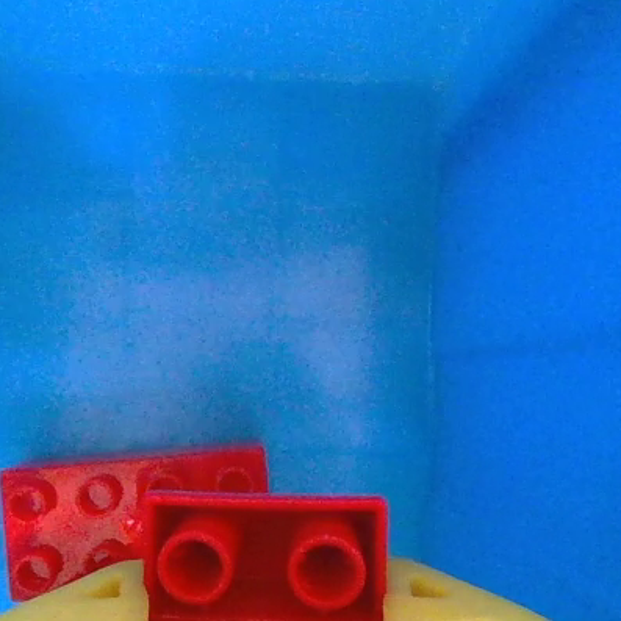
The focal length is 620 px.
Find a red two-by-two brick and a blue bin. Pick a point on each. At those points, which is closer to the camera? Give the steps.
Red two-by-two brick: pixel (266, 587), depth ≈ 7.7 cm
Blue bin: pixel (409, 241), depth ≈ 16.7 cm
Comparison: 7.7 < 16.7
Closer to the camera: red two-by-two brick
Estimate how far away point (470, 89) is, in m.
0.151
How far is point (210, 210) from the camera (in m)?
0.166
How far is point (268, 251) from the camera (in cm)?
16.6
